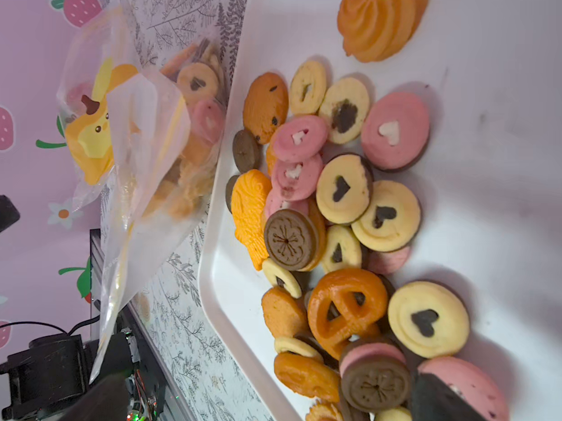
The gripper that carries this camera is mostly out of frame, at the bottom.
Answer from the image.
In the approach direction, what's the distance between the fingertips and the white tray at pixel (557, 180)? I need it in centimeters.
3.5 cm

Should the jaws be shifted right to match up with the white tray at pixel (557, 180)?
yes

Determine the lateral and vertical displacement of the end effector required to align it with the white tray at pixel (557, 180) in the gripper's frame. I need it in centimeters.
9.6 cm to the right / 5.4 cm up

